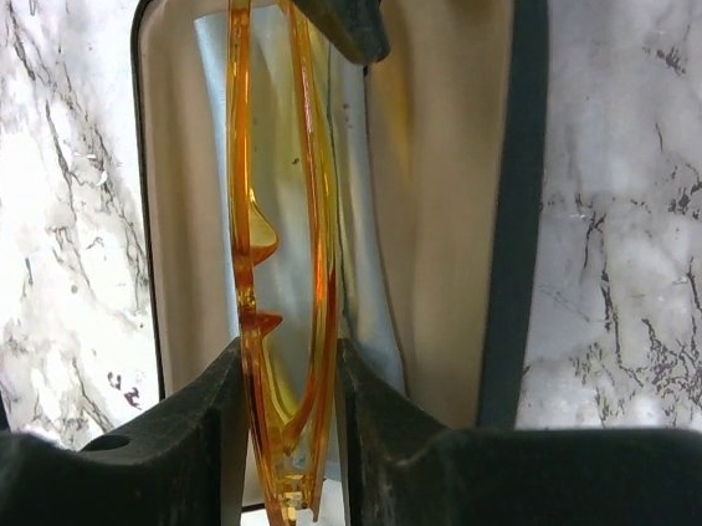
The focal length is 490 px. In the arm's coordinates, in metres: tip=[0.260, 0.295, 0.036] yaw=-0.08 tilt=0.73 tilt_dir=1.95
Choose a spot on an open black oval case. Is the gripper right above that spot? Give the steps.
Open black oval case: pixel (445, 182)
Where the gripper would land: (299, 348)
Gap right in the image: about 0.040 m
Gap up in the image: about 0.049 m
Image right, in the arm's axes = (cos(yaw), sin(yaw)) = (cos(-0.08), sin(-0.08)) = (0.997, -0.080)
Image up, in the arm's axes = (-sin(yaw), cos(yaw)) = (0.080, 0.997)
Move = gap right * image right + gap up * image up = 0.040 * (0.997, -0.080) + 0.049 * (0.080, 0.997) = (0.044, 0.046) m
Target = tip + move = (0.260, 0.295) + (0.044, 0.046) = (0.304, 0.341) m
Length of the move = sqrt(0.044^2 + 0.046^2) = 0.064 m
Lined up (within 0.02 m)? 0.064 >= 0.02, so no
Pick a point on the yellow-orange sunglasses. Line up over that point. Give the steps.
Yellow-orange sunglasses: pixel (244, 193)
Where the gripper would land: (299, 348)
Gap right in the image: about -0.008 m
Gap up in the image: about 0.048 m
Image right, in the arm's axes = (cos(yaw), sin(yaw)) = (cos(-0.08), sin(-0.08)) = (0.997, -0.080)
Image up, in the arm's axes = (-sin(yaw), cos(yaw)) = (0.080, 0.997)
Move = gap right * image right + gap up * image up = -0.008 * (0.997, -0.080) + 0.048 * (0.080, 0.997) = (-0.004, 0.048) m
Target = tip + move = (0.260, 0.295) + (-0.004, 0.048) = (0.256, 0.343) m
Length of the move = sqrt((-0.004)^2 + 0.048^2) = 0.048 m
Lined up already (within 0.02 m)? 0.048 >= 0.02, so no
